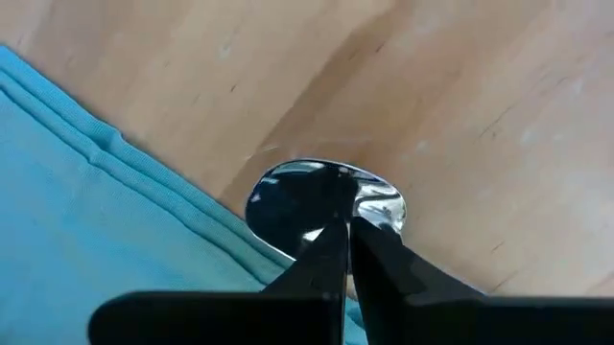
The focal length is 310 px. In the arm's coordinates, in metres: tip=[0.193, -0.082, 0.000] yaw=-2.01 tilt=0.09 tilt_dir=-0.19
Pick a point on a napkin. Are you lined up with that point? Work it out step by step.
Napkin: pixel (86, 220)
Spot straight below the gripper: (336, 217)
Offset right in the picture: about -0.098 m
Offset up in the picture: about -0.001 m
Picture right, in the arm's axes = (cos(yaw), sin(yaw)) = (cos(-2.01), sin(-2.01)) = (-0.425, -0.905)
Picture up, in the arm's axes = (-sin(yaw), cos(yaw)) = (0.905, -0.425)
Move = offset right * picture right + offset up * picture up = -0.098 * (-0.425, -0.905) + (-0.001) * (0.905, -0.425) = (0.041, 0.089) m
Goal = tip + move = (0.193, -0.082) + (0.041, 0.089) = (0.234, 0.007) m
Distance to move = sqrt(0.041^2 + 0.089^2) = 0.098 m
Lined up (within 0.02 m)? 0.098 >= 0.02, so no
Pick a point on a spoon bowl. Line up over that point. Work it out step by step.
Spoon bowl: pixel (326, 199)
Spot straight below the gripper: (336, 217)
Offset right in the picture: about -0.004 m
Offset up in the picture: about 0.011 m
Picture right, in the arm's axes = (cos(yaw), sin(yaw)) = (cos(-2.01), sin(-2.01)) = (-0.425, -0.905)
Picture up, in the arm's axes = (-sin(yaw), cos(yaw)) = (0.905, -0.425)
Move = offset right * picture right + offset up * picture up = -0.004 * (-0.425, -0.905) + 0.011 * (0.905, -0.425) = (0.012, -0.001) m
Goal = tip + move = (0.193, -0.082) + (0.012, -0.001) = (0.205, -0.083) m
Distance to move = sqrt(0.012^2 + (-0.001)^2) = 0.012 m
Lined up before the move (within 0.02 m)? 0.012 < 0.02, so yes
